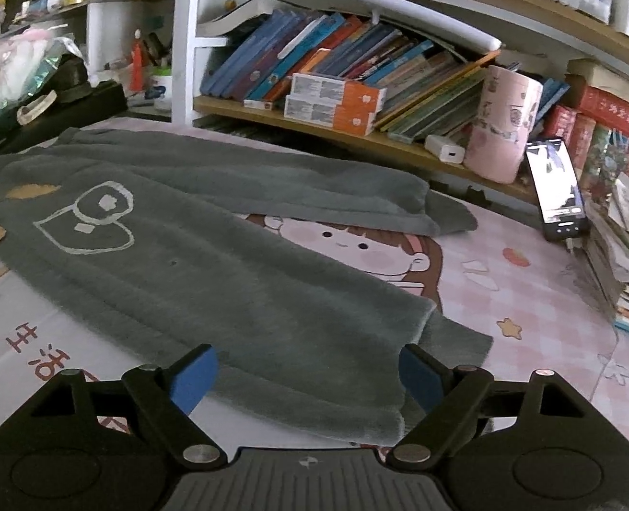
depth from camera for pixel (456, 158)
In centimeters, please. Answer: 48.8 cm, roughly.
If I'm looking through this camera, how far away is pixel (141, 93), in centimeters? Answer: It's about 73.9 cm away.
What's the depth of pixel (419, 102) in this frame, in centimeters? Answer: The camera is 51.9 cm from pixel (419, 102).
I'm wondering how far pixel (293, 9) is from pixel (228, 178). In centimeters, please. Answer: Somewhere around 45.3 cm.
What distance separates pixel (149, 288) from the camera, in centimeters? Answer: Somewhere near 23.9 cm.
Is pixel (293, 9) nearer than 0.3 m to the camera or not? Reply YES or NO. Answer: NO
